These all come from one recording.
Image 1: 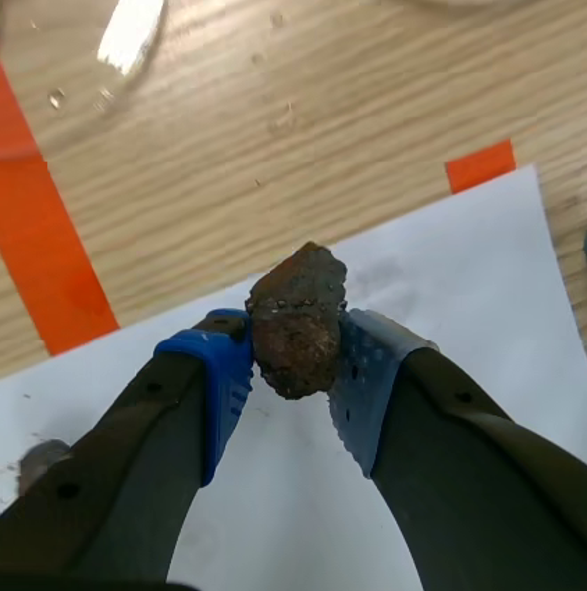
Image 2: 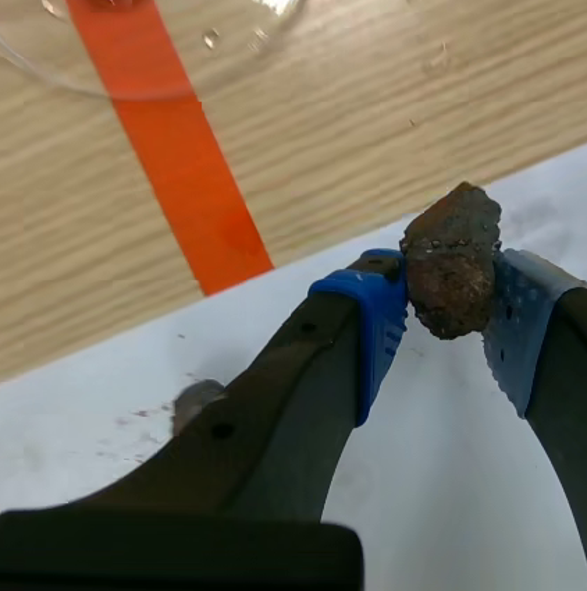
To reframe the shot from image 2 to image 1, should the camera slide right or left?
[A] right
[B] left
[A] right

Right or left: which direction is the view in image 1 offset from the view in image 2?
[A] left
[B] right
[B] right

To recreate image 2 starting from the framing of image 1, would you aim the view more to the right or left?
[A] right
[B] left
[B] left

